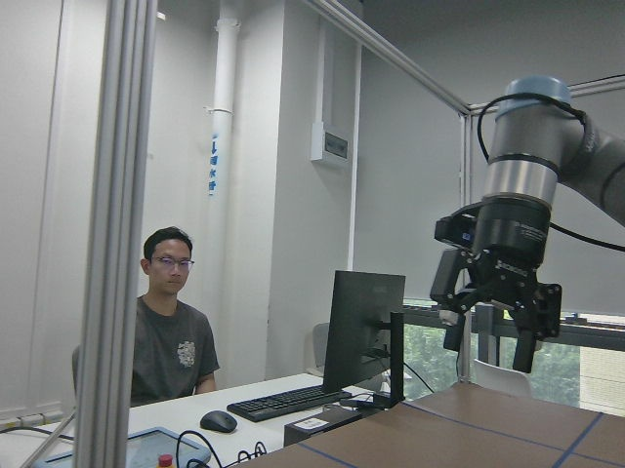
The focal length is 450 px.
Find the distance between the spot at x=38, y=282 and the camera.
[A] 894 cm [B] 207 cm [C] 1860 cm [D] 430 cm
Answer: [B] 207 cm
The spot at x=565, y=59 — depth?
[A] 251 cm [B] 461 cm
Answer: [A] 251 cm
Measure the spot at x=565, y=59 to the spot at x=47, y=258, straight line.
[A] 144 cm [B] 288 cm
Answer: [B] 288 cm
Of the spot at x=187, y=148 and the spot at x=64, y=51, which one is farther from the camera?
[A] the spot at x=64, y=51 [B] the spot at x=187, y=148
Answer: [B] the spot at x=187, y=148
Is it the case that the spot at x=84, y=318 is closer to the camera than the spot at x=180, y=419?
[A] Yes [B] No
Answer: [A] Yes
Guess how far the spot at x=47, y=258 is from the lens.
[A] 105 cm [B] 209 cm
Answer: [B] 209 cm
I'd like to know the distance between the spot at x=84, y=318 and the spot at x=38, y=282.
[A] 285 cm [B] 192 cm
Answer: [B] 192 cm
